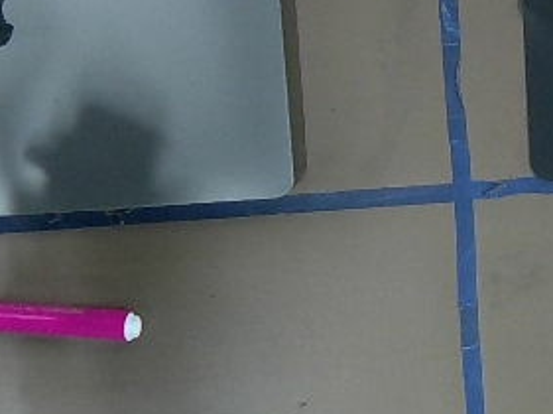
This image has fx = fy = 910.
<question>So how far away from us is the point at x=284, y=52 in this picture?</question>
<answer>Approximately 18.5 inches</answer>
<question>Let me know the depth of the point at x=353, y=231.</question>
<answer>Approximately 18.9 inches</answer>
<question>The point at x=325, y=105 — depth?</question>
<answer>Approximately 18.7 inches</answer>
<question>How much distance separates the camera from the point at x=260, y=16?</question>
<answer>Approximately 18.5 inches</answer>
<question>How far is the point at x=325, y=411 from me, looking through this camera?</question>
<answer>Approximately 19.3 inches</answer>
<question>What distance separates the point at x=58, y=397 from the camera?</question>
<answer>Approximately 20.0 inches</answer>
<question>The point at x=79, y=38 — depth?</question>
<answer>Approximately 19.0 inches</answer>
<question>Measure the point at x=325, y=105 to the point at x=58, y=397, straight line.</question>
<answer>Approximately 8.3 inches</answer>
